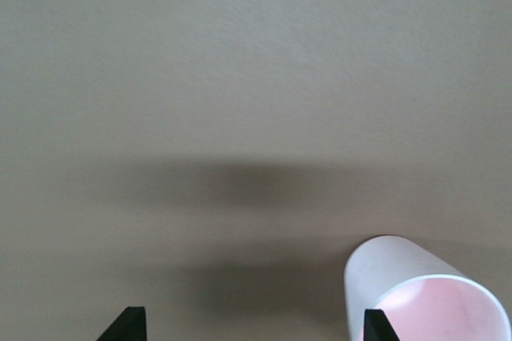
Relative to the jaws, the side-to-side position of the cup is 11.3 cm to the right.
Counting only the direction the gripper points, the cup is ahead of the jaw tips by 6.2 cm.
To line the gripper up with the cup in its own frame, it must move 3.0 cm down.
